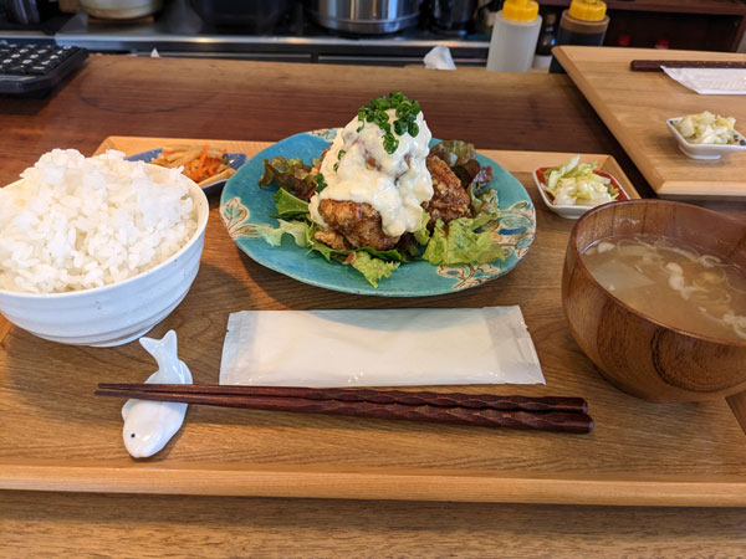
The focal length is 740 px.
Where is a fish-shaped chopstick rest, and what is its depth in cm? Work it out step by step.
Pixel: (156, 414)
Opposite edges: (142, 457), (174, 332)
Size in the image = √((174 - 142)² + (457 - 332)²) = 129 px
True size ≈ 5.8 cm
Distance from the camera = focal length × true size / size in the image = 740 × 5.8 / 129 = 33.3 cm
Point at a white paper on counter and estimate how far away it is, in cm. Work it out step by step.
Pixel: (379, 347)
Opposite edges: (223, 349), (531, 347)
Size in the image = √((531 - 223)² + (349 - 347)²) = 308 px
True size ≈ 15.6 cm
Distance from the camera = focal length × true size / size in the image = 740 × 15.6 / 308 = 37.5 cm
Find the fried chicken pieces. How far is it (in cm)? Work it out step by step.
Pixel: (368, 218)
Opposite edges: (315, 236), (464, 189)
Size in the image = √((464 - 315)² + (236 - 189)²) = 156 px
True size ≈ 9.1 cm
Distance from the camera = focal length × true size / size in the image = 740 × 9.1 / 156 = 43.2 cm
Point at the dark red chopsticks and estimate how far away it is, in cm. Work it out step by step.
Pixel: (379, 405)
Opposite edges: (100, 386), (592, 420)
Size in the image = √((592 - 100)² + (420 - 386)²) = 493 px
True size ≈ 22.9 cm
Distance from the camera = focal length × true size / size in the image = 740 × 22.9 / 493 = 34.4 cm
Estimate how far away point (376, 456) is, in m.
0.329
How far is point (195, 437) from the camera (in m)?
0.332
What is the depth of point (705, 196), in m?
0.523
